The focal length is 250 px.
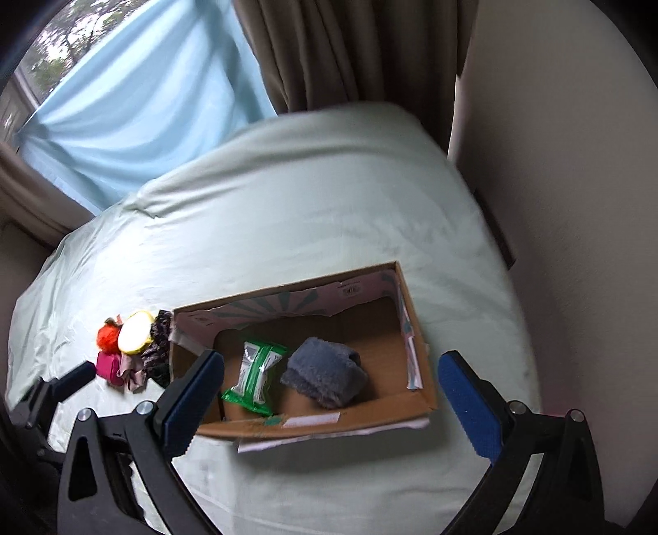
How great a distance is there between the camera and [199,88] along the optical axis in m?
0.594

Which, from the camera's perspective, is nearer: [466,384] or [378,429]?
[466,384]

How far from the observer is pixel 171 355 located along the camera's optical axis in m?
0.279

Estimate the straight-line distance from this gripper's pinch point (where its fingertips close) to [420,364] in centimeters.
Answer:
13.9

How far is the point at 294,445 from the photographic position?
29.4cm

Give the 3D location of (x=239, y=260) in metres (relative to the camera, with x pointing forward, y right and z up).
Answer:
(0.439, -0.165, 0.036)

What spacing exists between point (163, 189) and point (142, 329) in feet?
1.262

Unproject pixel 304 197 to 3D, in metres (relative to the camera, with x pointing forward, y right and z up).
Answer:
(0.463, -0.050, 0.158)

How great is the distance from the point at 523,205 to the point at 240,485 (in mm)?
753

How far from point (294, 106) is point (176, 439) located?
722 mm

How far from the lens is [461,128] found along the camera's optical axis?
0.568 m

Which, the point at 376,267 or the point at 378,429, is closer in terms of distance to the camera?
the point at 378,429

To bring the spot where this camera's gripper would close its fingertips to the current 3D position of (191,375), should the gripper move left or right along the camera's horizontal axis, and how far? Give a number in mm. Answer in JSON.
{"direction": "left", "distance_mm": 56}

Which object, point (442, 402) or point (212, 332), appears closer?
point (442, 402)

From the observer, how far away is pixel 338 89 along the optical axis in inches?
21.42

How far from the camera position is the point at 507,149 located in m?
0.413

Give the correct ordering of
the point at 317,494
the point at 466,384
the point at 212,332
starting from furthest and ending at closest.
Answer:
the point at 212,332 > the point at 317,494 > the point at 466,384

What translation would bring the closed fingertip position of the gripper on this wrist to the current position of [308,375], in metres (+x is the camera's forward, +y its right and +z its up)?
(0.136, -0.025, -0.068)

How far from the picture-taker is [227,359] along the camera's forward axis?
356 mm

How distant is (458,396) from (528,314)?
570mm

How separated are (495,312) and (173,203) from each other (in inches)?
28.61

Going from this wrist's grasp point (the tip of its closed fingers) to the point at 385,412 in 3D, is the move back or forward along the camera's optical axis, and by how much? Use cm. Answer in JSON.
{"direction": "forward", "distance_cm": 10.0}

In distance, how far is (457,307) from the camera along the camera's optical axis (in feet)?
1.082

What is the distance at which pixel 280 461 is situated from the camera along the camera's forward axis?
0.286m

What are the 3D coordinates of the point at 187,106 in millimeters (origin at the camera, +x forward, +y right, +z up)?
(640, -514, 623)

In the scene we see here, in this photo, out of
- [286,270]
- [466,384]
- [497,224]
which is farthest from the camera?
[497,224]

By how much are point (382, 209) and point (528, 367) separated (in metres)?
0.349
